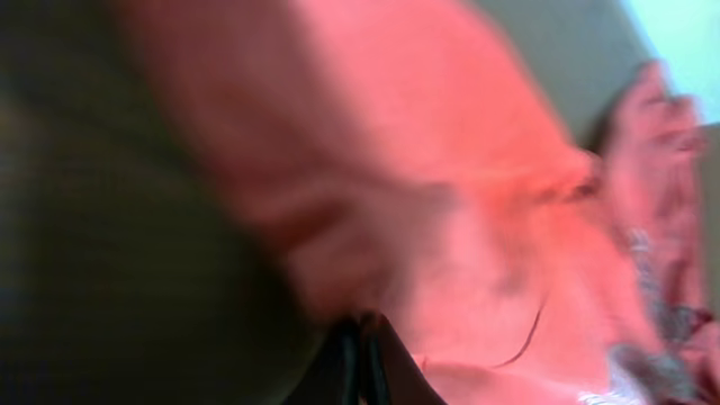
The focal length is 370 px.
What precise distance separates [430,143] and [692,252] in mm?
426

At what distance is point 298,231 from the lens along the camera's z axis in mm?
120

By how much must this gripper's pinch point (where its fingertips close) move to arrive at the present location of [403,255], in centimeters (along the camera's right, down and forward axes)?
(1.7, -1.3, 5.0)

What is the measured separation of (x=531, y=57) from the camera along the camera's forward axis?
250 millimetres

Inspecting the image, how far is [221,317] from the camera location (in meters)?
0.10

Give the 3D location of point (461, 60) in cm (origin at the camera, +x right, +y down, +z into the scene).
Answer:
(5.2, -7.5, 19.2)

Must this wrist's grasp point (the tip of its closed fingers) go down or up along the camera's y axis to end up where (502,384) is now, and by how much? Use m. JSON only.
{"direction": "down", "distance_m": 0.057}

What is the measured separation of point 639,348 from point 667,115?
0.833 feet

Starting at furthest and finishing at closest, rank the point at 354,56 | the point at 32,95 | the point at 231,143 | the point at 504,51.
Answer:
1. the point at 504,51
2. the point at 354,56
3. the point at 231,143
4. the point at 32,95

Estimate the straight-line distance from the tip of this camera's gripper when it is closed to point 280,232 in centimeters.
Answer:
4.1

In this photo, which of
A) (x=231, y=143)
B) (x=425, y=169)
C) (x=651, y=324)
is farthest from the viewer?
(x=651, y=324)

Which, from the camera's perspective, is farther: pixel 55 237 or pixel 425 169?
pixel 425 169

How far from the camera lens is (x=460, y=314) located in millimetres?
167

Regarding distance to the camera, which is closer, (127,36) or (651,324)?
(127,36)

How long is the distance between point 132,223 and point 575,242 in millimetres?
268

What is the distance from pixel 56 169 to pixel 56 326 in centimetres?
3.6

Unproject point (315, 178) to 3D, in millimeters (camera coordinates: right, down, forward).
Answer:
(-16, -9, 127)

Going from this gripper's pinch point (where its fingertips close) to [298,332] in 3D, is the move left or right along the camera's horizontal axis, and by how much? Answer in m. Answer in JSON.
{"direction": "left", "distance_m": 0.019}

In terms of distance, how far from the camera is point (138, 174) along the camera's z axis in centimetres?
9.7

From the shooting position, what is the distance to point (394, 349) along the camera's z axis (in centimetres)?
7.1

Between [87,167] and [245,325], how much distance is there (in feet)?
0.19

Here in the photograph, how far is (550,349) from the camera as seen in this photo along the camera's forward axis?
220mm

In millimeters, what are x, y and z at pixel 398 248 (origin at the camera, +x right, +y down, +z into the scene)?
(14, 18, 144)

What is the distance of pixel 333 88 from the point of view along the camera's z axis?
13.8 centimetres

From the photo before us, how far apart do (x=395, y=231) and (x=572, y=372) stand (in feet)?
0.59

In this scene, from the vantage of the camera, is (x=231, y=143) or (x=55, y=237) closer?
(x=55, y=237)

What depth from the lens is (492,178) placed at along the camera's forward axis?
20.0 centimetres
